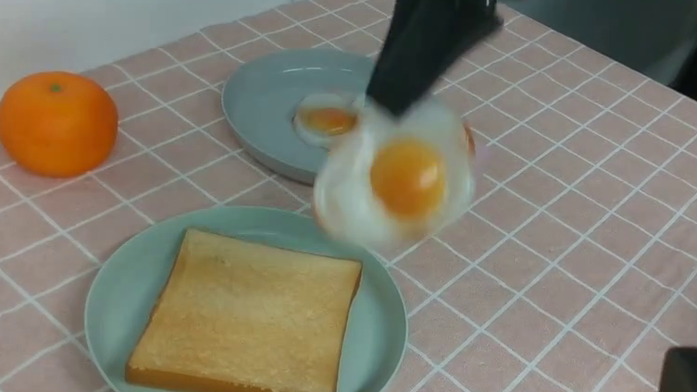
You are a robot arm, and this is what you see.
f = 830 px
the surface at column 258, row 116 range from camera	0.708 m
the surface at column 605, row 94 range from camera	0.890 m
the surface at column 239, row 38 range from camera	0.816 m
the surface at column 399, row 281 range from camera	0.585 m
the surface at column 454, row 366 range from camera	0.530 m
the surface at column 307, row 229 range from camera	0.586 m
